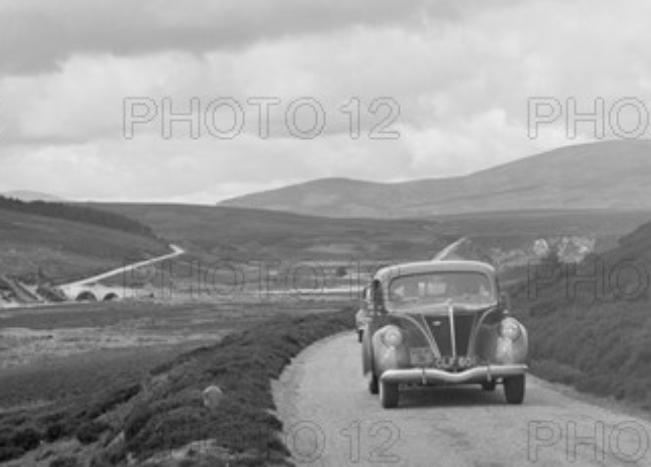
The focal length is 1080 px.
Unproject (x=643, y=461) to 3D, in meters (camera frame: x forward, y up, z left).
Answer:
(15.24, -3.19, -4.45)

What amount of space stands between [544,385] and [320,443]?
12.4 metres

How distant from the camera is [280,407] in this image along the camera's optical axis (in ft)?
77.4

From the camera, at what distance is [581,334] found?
112 ft

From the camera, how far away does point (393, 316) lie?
2311 centimetres

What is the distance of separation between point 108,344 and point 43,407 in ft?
97.8

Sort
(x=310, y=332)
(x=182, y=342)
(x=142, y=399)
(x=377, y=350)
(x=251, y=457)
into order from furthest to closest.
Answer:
(x=182, y=342), (x=310, y=332), (x=142, y=399), (x=377, y=350), (x=251, y=457)

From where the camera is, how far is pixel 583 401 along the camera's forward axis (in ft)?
81.8

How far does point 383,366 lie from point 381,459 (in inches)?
237

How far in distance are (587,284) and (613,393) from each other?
22.9 metres

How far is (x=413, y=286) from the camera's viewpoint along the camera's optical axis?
78.0 feet

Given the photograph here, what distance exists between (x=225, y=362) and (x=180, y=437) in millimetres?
13323

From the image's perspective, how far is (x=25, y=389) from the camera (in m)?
45.0

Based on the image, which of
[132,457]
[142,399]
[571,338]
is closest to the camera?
[132,457]

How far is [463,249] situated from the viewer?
4793cm

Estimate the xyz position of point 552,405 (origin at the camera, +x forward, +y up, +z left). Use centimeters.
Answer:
(2304, -364, -482)

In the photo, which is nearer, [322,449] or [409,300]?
[322,449]

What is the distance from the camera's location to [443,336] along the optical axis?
74.0 feet

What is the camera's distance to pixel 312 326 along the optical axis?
184 ft

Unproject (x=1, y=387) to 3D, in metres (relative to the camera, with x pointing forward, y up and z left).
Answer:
(45.66, -6.46, 13.65)

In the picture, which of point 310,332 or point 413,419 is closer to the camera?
point 413,419

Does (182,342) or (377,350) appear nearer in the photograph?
(377,350)

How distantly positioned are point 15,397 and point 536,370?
21.3 meters
